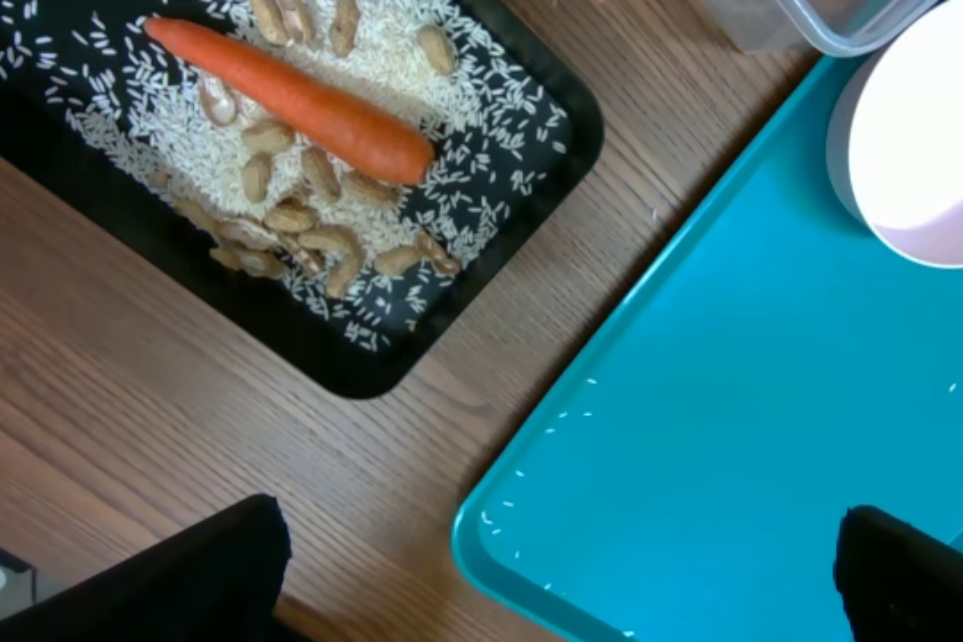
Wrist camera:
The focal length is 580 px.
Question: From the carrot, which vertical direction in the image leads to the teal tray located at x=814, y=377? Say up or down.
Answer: down

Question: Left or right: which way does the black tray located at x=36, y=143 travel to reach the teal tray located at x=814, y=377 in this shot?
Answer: right

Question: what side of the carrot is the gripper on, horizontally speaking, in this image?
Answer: right

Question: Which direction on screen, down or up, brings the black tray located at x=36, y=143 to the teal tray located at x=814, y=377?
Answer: down

